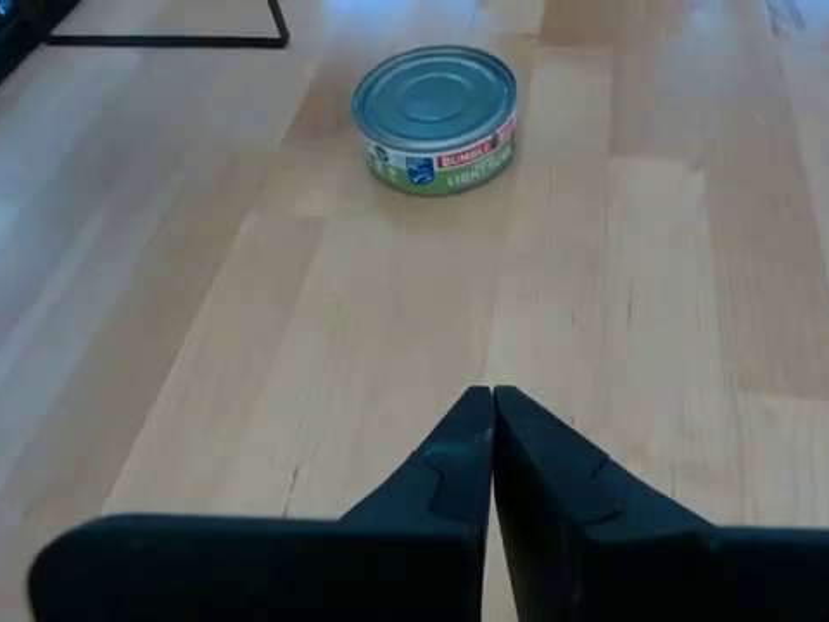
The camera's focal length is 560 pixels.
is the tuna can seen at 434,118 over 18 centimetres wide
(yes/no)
no
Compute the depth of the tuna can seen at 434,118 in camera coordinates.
27.1 centimetres
